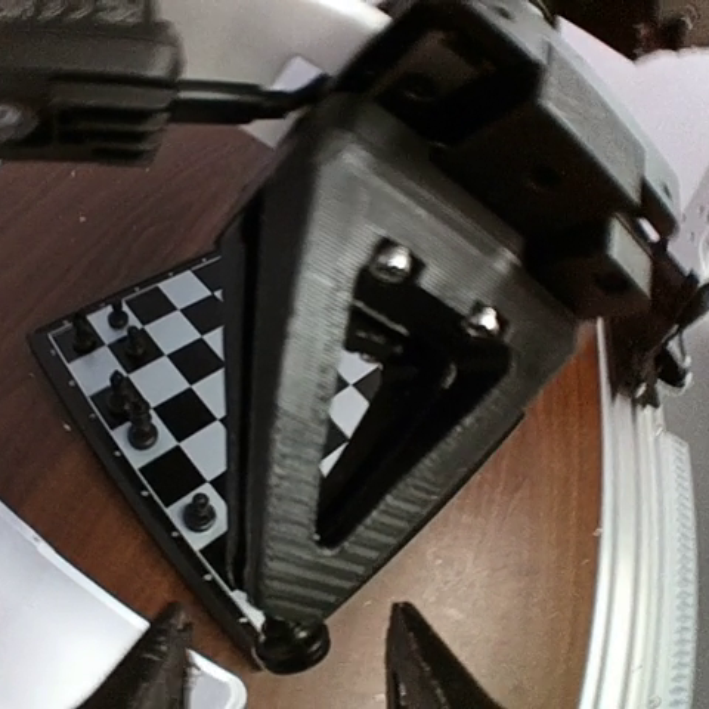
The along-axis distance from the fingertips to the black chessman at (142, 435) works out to 19.2 cm.
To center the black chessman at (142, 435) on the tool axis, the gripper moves 9.2 cm to the left and 7.5 cm down.
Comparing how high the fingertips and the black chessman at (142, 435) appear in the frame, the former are lower.
